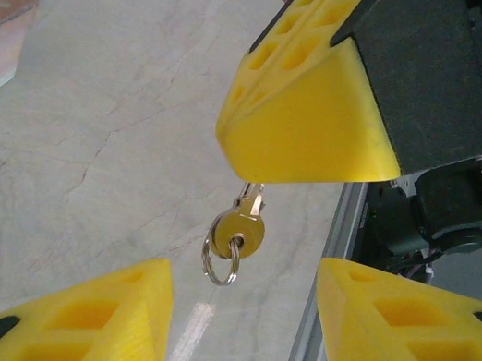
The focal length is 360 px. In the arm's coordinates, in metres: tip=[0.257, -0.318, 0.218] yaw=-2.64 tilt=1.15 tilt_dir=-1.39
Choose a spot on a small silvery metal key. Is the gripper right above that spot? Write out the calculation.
Small silvery metal key: pixel (235, 232)
Where the gripper would land: (62, 340)
Gap right in the picture ≈ -0.003 m
Gap up in the picture ≈ 0.011 m
Picture right, in the arm's axes = (cos(yaw), sin(yaw)) = (cos(-2.64), sin(-2.64)) = (-0.877, -0.481)
Picture up, in the arm's axes = (-sin(yaw), cos(yaw)) = (0.481, -0.877)
Move = gap right × picture right + gap up × picture up = -0.003 × (-0.877, -0.481) + 0.011 × (0.481, -0.877) = (0.008, -0.008) m
Goal = tip + move = (0.257, -0.318) + (0.008, -0.008) = (0.265, -0.326) m
Distance to move = √(0.008² + (-0.008)²) = 0.011 m
Lined up (within 0.02 m)? 0.011 < 0.02, so yes
